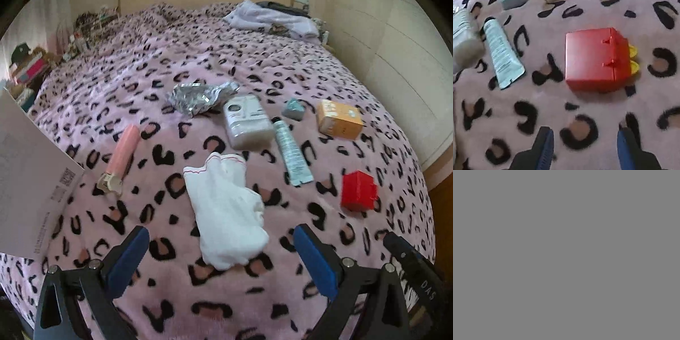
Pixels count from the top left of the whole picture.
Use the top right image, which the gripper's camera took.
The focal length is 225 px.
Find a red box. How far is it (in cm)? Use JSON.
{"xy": [594, 59], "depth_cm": 19.6}
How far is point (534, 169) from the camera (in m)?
0.083
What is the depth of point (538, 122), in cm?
21.4
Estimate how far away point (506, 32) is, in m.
0.287
